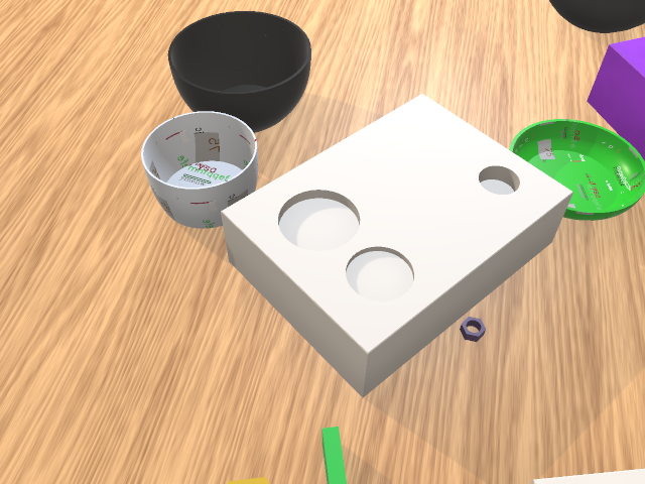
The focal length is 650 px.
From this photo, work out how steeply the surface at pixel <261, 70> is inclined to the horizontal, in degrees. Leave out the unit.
53

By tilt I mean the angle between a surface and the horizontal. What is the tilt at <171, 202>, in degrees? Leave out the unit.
86

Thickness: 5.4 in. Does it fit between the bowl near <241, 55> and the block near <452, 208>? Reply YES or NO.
NO

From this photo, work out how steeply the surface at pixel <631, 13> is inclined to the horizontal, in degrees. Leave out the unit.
79

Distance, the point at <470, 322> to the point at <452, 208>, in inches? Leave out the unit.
2.8

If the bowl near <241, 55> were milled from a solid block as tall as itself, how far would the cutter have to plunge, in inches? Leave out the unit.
2.1

